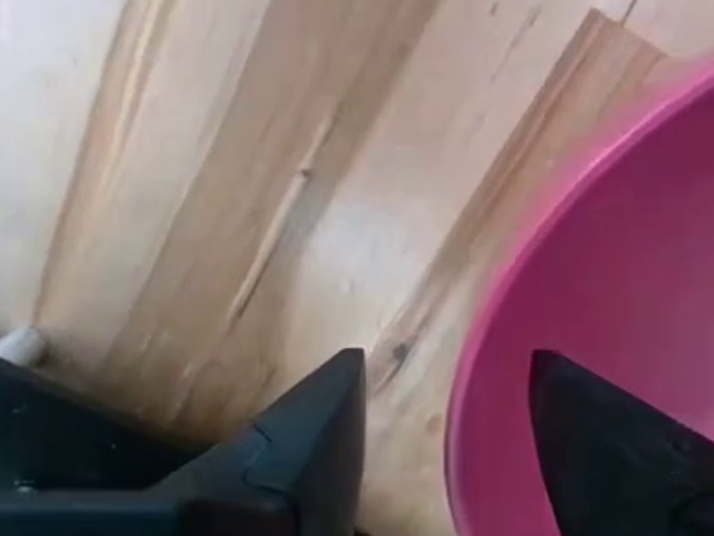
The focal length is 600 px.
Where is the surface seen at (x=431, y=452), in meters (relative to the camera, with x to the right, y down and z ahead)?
(0.025, 0.061, 0.194)

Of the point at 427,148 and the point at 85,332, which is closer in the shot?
the point at 427,148

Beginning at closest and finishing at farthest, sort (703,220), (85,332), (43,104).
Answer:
1. (703,220)
2. (43,104)
3. (85,332)

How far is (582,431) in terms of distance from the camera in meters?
0.078

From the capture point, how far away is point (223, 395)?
19.4cm

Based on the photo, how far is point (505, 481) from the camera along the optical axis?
11.6cm

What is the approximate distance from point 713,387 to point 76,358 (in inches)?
7.63

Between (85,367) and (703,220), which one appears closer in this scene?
(703,220)

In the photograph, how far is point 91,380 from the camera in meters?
0.197

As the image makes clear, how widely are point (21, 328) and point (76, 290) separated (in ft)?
0.080

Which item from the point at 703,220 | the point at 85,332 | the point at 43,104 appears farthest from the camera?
the point at 85,332

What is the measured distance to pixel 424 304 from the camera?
174 mm

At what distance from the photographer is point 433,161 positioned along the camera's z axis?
15.7cm

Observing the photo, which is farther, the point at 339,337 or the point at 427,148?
the point at 339,337

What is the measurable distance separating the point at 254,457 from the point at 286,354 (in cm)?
11.9

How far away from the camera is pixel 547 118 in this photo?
0.490 feet

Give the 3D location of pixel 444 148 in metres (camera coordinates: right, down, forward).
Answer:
(0.023, -0.031, 0.155)

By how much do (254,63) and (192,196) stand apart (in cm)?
4.0

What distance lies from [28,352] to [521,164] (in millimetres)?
157

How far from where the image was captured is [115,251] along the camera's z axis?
0.583ft

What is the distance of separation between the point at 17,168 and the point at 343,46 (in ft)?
0.316

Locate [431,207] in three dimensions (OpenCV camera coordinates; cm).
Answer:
(2.1, -1.7, 16.2)

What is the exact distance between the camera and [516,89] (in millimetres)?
147
